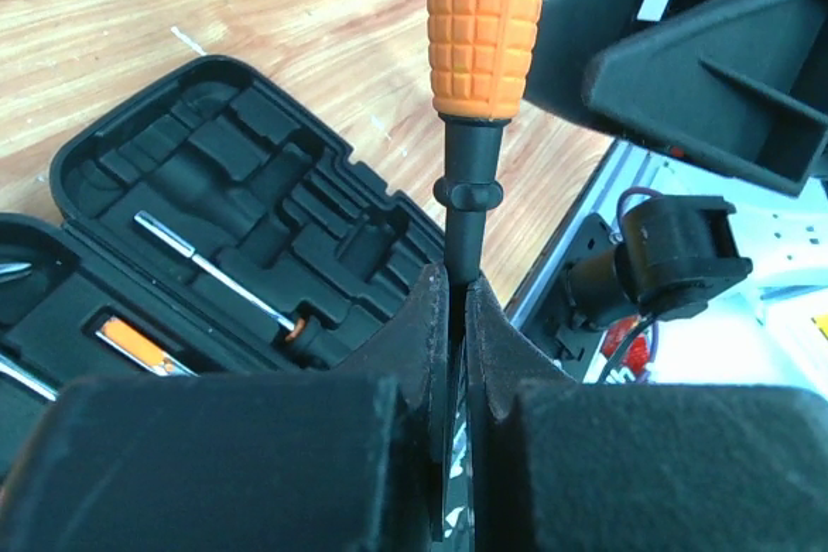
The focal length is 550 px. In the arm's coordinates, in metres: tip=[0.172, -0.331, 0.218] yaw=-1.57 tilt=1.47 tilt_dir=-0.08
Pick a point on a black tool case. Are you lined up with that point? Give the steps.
Black tool case: pixel (215, 153)
Where the gripper would land if lowered straight down: (232, 417)
Gap right in the image ~ -0.051 m
Gap up in the image ~ 0.135 m
Image right, in the arm's axes = (cos(yaw), sin(yaw)) = (cos(-1.57), sin(-1.57)) = (0.001, -1.000)
Image up, in the arm's axes = (-sin(yaw), cos(yaw)) = (1.000, 0.001)
Move = gap right * image right + gap up * image up = -0.051 * (0.001, -1.000) + 0.135 * (1.000, 0.001) = (0.135, 0.051) m
Target = tip + move = (0.172, -0.331) + (0.135, 0.051) = (0.307, -0.280) m
Distance to move = sqrt(0.135**2 + 0.051**2) = 0.144 m
Lined up (within 0.02 m)? 0.144 >= 0.02, so no
